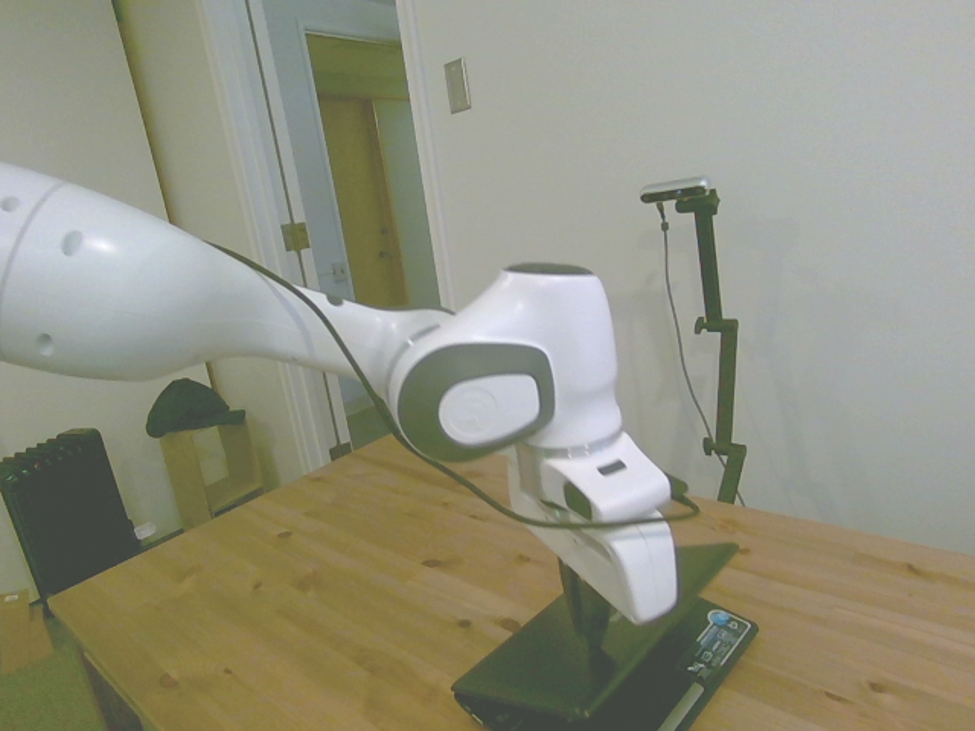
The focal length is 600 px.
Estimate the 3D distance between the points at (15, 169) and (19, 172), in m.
0.004
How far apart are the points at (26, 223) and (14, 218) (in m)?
0.006
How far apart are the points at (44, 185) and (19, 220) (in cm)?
3.1
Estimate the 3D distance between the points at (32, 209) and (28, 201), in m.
0.006
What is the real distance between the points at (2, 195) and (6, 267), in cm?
3.9
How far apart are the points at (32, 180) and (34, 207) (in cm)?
2.4
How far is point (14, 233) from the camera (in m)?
0.302
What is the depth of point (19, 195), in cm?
31.1
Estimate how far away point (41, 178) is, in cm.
32.9
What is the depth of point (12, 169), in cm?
32.5
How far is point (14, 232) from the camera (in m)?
0.302
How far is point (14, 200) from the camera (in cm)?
30.8
